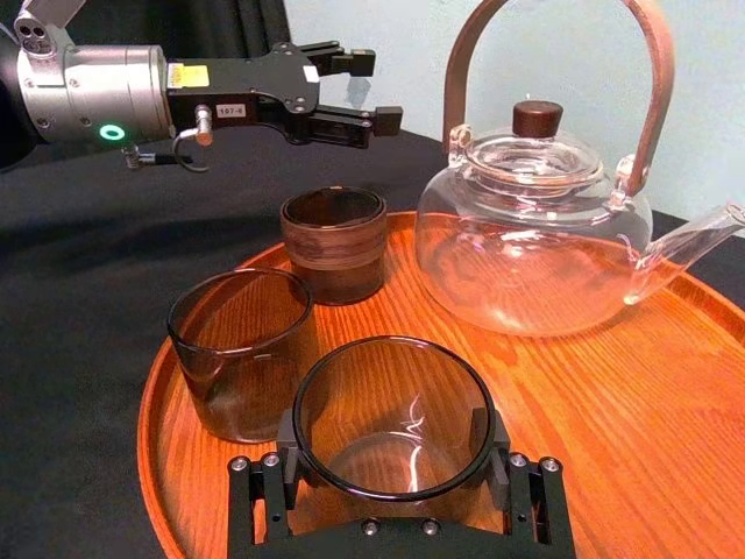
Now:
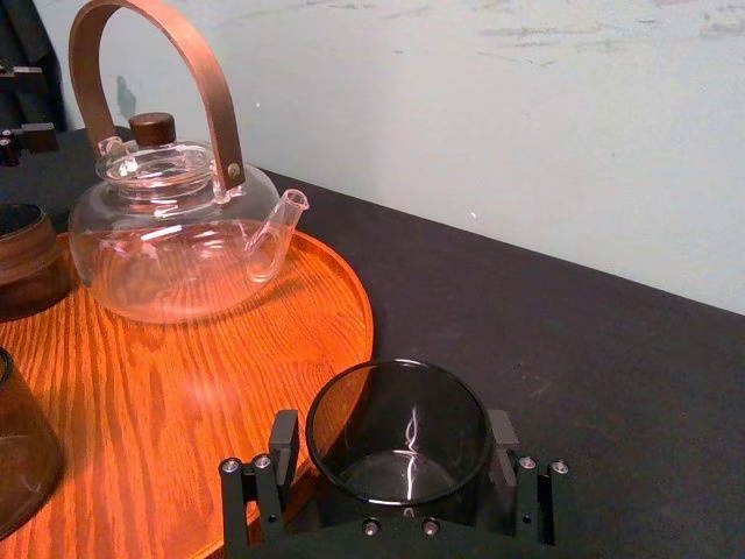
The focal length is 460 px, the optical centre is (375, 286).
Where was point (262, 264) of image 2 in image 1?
[643, 284]
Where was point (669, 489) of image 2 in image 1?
out of view
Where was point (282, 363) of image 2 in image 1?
[682, 408]
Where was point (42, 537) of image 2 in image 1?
out of view
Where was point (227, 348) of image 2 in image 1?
[598, 376]
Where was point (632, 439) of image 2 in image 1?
out of view
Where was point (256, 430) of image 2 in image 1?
[700, 495]
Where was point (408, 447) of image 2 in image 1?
out of view
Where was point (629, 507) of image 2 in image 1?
out of view
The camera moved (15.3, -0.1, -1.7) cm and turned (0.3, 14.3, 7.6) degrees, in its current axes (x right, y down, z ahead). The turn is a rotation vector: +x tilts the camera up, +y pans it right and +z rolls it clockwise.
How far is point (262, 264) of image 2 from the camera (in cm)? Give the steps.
Same point in image 1: (643, 284)
Lens distortion: small
With the camera's turn undone = (643, 284) rotated by (-0.3, -14.3, -7.6) degrees = (504, 262)
Shift in x = 504 - 262 = 242 px
Pixels from centre = 504 - 375 = 129 px
Depth = (focal length * move right - pixels from centre * move ahead) / shift = (460 * 15.3 - 129 * (-1.7)) / 242 = (7038 - (-219.3)) / 242 = 7257.3 / 242 = 30.0 cm
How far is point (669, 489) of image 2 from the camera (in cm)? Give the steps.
Same point in image 1: out of view, so can't triangulate
Depth by eye ≈ 20.2 cm
